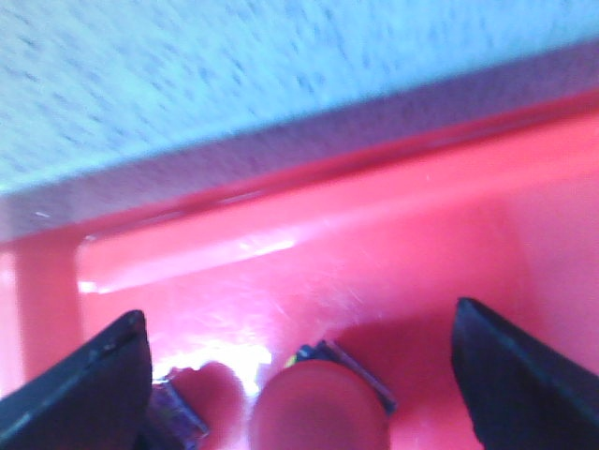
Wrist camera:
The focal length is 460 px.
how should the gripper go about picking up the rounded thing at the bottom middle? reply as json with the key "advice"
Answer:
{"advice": "center the open fingers on either side of it, lower slowly, then close gently so it doesn't slip out"}
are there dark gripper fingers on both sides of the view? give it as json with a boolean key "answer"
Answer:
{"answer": true}
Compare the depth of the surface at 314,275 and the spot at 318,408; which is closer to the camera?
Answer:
the spot at 318,408
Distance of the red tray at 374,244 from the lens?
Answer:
around 0.201 metres
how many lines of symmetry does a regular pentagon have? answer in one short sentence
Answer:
a regular pentagon has five lines of symmetry.
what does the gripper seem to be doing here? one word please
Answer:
grasping
